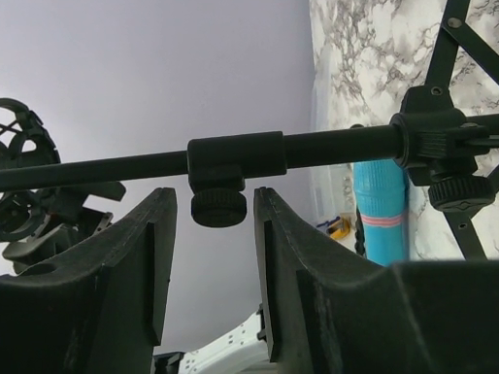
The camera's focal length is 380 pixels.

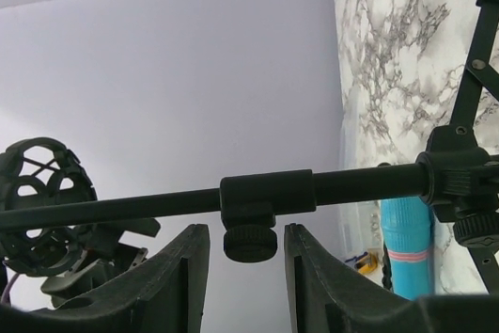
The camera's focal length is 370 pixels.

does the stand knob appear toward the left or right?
right
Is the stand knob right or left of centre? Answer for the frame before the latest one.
right
